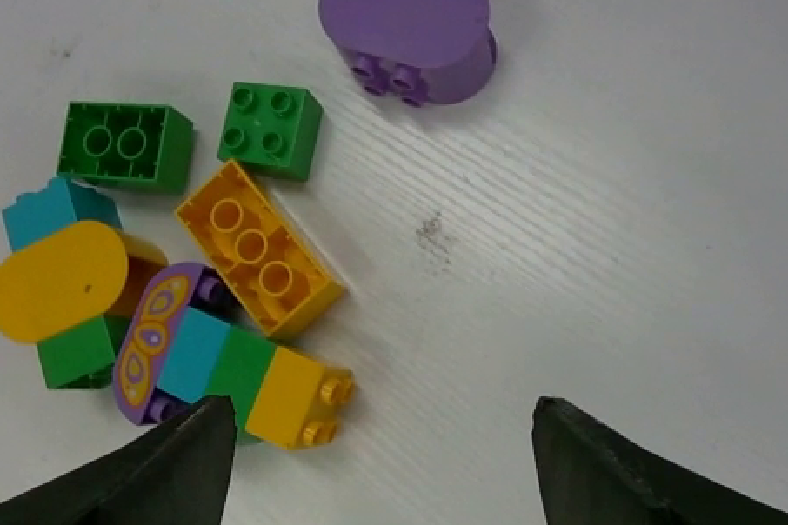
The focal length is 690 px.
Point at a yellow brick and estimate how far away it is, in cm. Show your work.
Position in the image: (294, 414)
Edges: (284, 446), (317, 362)
Apparent size = sqrt((317 - 284)^2 + (446 - 362)^2) = 90 px
Real size: about 3.1 cm
Distance = focal length * real size / apparent size = 690 * 3.1 / 90 = 23.8 cm
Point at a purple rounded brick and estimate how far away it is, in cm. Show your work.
Position in the image: (407, 21)
Edges: (319, 10), (494, 49)
Apparent size = sqrt((494 - 319)^2 + (49 - 10)^2) = 179 px
Real size: about 6.4 cm
Distance = focal length * real size / apparent size = 690 * 6.4 / 179 = 24.7 cm
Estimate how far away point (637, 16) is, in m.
0.25
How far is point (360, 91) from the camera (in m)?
0.27
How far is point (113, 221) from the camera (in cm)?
28.6
